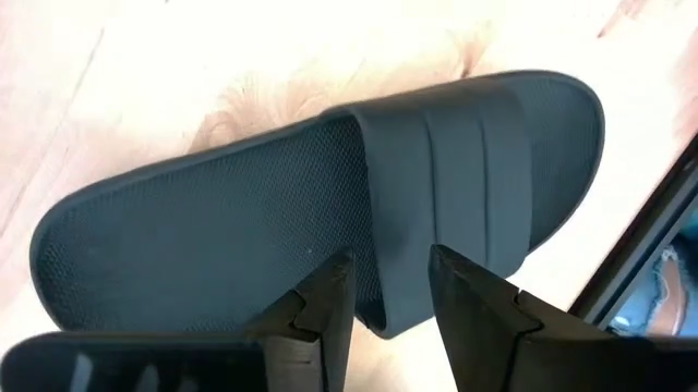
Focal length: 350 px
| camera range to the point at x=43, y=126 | 0.144 m |
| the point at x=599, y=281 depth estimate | 0.218 m |
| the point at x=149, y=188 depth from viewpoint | 0.131 m |
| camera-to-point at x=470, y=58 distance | 0.170 m |
